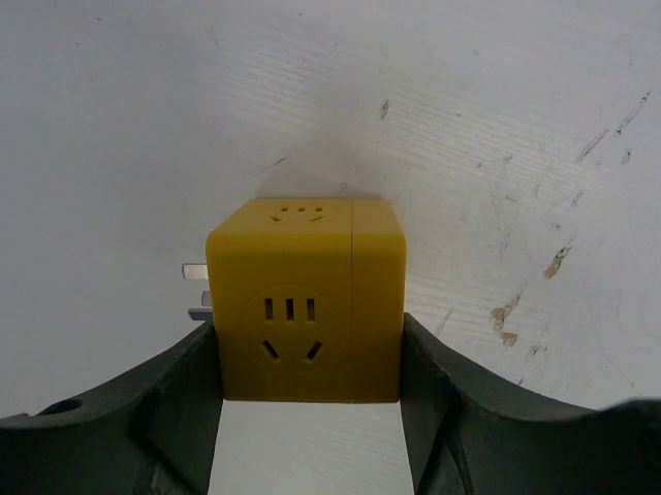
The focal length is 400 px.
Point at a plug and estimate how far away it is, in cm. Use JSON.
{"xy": [306, 272], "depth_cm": 12.1}
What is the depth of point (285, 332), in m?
0.127
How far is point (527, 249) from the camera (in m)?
0.177
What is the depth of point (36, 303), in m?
0.192
